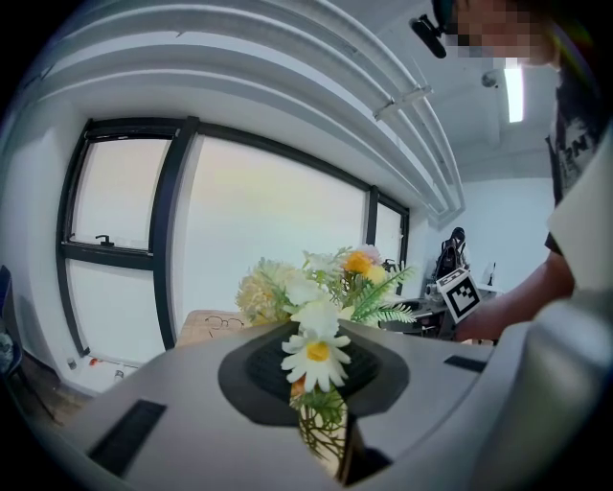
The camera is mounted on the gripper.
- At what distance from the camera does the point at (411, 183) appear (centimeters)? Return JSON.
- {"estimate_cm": 140.6}
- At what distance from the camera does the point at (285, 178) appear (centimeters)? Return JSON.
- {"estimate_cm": 103.5}
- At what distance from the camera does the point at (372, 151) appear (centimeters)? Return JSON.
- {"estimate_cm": 100.2}
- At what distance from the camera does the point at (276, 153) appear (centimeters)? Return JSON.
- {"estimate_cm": 97.0}
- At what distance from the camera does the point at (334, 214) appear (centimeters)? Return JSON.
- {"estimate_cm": 127.3}
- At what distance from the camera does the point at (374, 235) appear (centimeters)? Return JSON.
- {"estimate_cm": 146.2}
